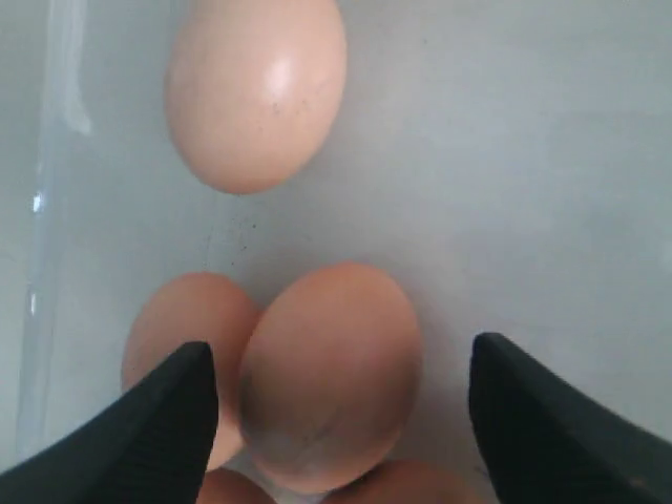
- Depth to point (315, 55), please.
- around 11.1 cm
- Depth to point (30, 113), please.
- around 22.2 cm
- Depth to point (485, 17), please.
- around 12.8 cm
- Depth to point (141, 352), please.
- around 13.9 cm
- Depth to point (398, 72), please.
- around 14.0 cm
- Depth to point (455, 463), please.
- around 14.7 cm
